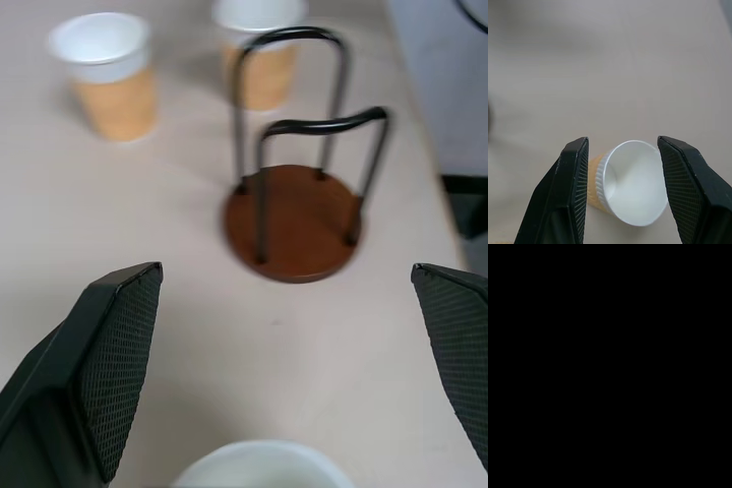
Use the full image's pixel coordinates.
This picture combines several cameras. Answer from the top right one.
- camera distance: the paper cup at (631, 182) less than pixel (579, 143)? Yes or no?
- No
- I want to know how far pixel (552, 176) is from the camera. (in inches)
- About 2.7 in
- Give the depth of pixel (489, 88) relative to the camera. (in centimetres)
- About 21.6 cm
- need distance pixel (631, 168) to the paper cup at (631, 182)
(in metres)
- About 0.018 m
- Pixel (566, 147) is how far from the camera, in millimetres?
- About 83 mm
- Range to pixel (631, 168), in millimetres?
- About 235 mm
